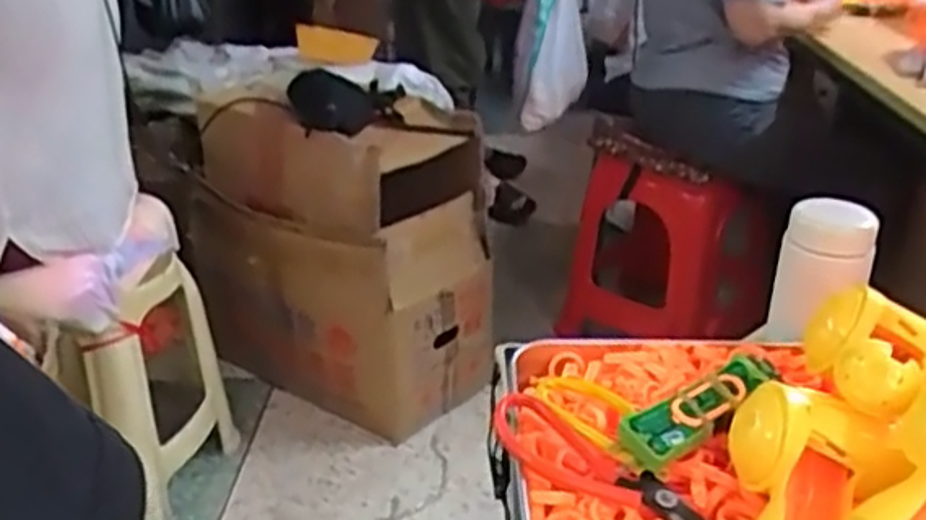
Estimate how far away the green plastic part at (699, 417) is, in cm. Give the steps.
Opposite edges: (627, 456), (770, 362)
Actual span ≈ 10.0 cm
Span in the image = √((770 − 627)² + (456 − 362)²) = 171 px
Focal length ≈ 950 px
Depth = focal length × actual span ÷ span in the image = 950 × 10.0 ÷ 171 = 55.6 cm
